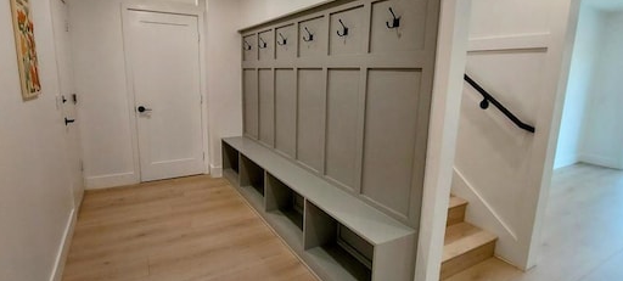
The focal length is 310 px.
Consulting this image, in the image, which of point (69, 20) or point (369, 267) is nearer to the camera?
point (369, 267)

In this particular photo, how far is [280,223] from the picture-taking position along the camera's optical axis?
2.77 meters

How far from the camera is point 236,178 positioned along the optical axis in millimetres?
3829

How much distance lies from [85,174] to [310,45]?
118 inches

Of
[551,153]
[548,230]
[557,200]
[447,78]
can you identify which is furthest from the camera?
[557,200]

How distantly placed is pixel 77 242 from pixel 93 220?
406 millimetres

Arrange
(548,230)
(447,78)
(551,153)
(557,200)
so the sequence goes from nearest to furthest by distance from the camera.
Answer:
1. (447,78)
2. (551,153)
3. (548,230)
4. (557,200)

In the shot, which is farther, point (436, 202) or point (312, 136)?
point (312, 136)

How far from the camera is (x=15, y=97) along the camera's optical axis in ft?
4.61

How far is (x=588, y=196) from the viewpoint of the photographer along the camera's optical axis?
159 inches

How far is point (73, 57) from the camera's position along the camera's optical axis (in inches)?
125

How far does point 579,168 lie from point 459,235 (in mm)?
4071

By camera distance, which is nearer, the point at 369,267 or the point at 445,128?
the point at 445,128

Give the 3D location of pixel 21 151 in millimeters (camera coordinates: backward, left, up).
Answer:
(-1454, 1438, -54)

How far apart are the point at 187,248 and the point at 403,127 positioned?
74.5 inches

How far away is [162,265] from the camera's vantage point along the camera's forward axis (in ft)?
7.39

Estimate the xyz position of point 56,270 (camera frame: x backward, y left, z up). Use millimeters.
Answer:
(-1919, 1629, -829)

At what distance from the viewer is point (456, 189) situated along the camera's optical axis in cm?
278

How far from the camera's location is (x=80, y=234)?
2.59m

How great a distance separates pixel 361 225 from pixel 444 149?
2.07 ft

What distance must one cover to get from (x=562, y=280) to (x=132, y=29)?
452 cm

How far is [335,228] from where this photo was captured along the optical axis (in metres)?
2.51

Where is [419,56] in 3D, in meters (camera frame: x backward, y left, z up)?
(-1.70, -0.56, 0.45)
